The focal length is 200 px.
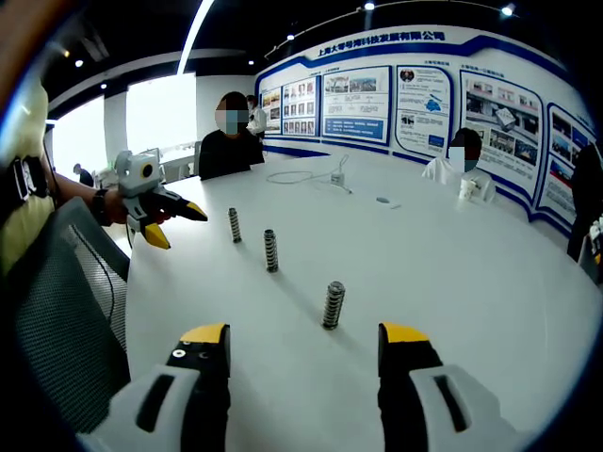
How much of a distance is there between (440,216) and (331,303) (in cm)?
45.1

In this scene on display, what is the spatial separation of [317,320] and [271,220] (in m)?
0.242

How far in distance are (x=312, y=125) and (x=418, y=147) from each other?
1.795m

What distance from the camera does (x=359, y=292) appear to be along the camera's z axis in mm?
227

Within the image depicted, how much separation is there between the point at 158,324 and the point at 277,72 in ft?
14.511

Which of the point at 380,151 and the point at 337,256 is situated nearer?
the point at 337,256

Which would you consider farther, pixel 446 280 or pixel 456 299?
pixel 446 280

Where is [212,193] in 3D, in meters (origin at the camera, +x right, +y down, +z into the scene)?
(-0.283, -0.119, 0.553)

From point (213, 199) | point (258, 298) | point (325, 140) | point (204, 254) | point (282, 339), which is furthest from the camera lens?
point (325, 140)

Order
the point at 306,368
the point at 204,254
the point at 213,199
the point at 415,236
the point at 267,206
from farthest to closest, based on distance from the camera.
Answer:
the point at 213,199 > the point at 267,206 > the point at 415,236 > the point at 204,254 > the point at 306,368

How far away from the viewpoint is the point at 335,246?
31.5 centimetres

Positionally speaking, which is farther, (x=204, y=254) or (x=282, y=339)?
(x=204, y=254)

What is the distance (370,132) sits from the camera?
2.149 m

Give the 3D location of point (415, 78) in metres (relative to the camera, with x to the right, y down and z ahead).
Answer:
(1.167, -1.635, 1.381)

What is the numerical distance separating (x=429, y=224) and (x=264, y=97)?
461.5cm

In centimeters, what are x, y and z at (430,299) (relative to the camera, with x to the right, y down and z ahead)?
(16.0, 8.6, 20.7)

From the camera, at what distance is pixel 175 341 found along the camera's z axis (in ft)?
0.495

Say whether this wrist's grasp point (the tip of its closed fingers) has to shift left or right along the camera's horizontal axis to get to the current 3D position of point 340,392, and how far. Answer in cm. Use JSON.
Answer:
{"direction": "right", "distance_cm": 2.5}

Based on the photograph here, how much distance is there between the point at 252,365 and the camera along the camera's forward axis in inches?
5.65

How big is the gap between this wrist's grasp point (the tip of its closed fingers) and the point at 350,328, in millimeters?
80

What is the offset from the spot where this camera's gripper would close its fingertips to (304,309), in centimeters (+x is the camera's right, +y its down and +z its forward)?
(-0.4, 2.2, 8.1)

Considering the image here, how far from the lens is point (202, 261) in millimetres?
272

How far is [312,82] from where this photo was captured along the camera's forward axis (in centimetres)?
251.0

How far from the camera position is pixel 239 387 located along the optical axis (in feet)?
0.403

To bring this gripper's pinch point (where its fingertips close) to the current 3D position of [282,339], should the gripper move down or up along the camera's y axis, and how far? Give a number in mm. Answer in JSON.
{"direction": "down", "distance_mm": 42}

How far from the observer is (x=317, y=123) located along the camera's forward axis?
2.780 m

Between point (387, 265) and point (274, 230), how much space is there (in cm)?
20.3
